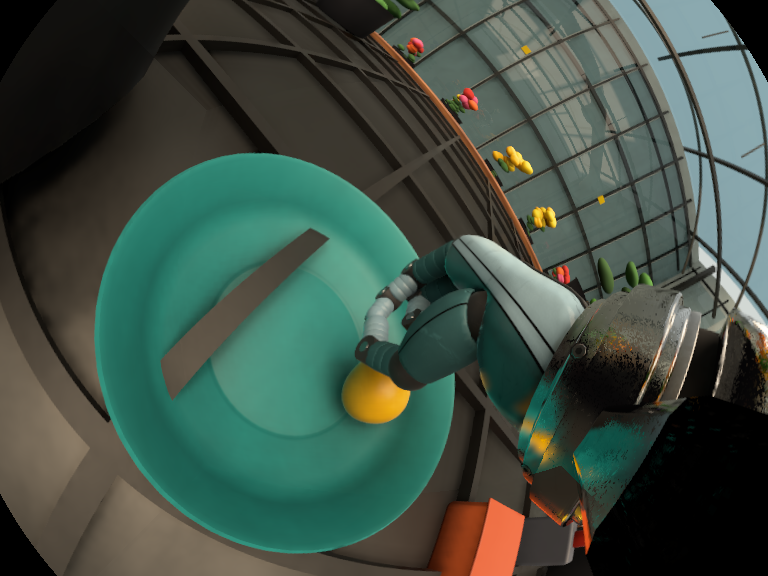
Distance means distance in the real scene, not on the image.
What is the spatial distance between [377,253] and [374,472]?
163 mm

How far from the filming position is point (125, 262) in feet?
0.206

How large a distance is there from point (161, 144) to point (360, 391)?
0.738 feet

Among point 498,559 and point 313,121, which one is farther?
point 313,121

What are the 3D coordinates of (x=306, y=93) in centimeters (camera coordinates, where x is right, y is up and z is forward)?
(-11.0, 27.7, 29.1)

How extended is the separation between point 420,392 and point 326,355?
77 mm

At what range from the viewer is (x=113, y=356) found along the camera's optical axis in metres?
0.051

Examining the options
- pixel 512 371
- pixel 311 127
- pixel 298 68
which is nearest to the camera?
pixel 512 371

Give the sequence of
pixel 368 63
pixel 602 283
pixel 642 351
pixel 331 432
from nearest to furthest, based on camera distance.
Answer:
1. pixel 642 351
2. pixel 331 432
3. pixel 368 63
4. pixel 602 283

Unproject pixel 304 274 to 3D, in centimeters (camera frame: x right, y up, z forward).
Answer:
(-5.7, 1.0, 18.4)

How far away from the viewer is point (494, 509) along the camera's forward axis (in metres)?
0.176

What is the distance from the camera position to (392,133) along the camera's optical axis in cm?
46.8

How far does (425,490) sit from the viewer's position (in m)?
0.193

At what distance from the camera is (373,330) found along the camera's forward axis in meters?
0.132

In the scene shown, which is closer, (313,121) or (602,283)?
(313,121)

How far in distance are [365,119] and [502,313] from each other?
39.2 centimetres

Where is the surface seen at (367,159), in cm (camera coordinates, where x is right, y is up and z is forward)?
(-2.3, 18.1, 34.0)

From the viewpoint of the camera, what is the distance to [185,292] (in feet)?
0.353

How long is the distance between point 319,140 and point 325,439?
30.1cm

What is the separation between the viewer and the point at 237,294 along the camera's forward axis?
12.7 cm

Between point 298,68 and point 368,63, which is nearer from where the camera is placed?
point 298,68

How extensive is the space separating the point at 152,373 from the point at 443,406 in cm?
18.0

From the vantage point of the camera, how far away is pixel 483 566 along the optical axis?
0.131m
